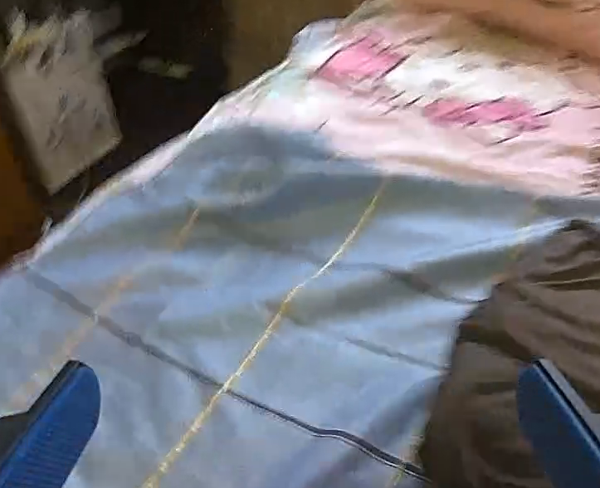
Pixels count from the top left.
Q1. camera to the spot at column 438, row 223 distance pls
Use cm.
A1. 49.8

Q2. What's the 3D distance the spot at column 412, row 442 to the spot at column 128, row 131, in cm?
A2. 140.8

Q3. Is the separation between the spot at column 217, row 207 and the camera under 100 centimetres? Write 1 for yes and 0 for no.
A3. 1

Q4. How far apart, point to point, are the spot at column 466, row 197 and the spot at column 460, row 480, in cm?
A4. 31.4

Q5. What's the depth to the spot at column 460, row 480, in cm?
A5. 28.2

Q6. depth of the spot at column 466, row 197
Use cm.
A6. 51.6

